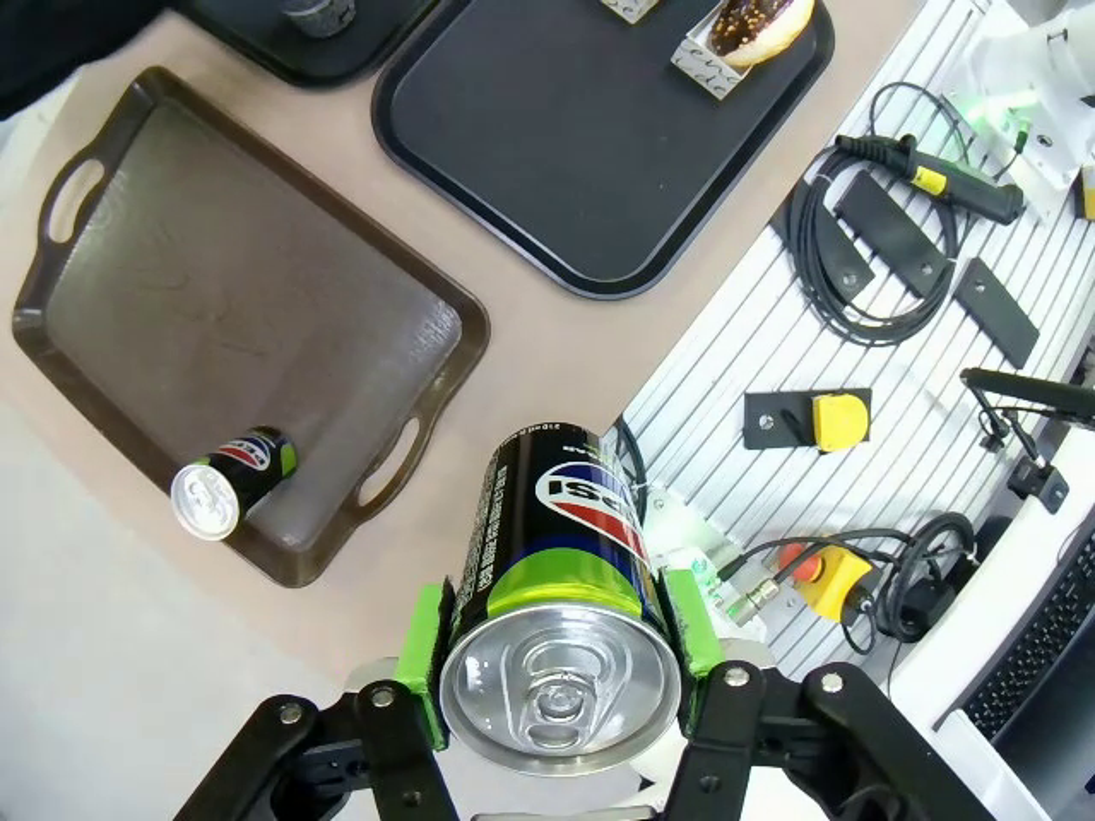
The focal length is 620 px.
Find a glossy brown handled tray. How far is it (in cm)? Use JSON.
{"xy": [218, 298], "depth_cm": 44.6}
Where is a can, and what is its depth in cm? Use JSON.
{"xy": [560, 674], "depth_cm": 10.9}
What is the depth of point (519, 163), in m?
0.44
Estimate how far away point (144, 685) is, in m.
1.45
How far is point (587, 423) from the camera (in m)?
0.48
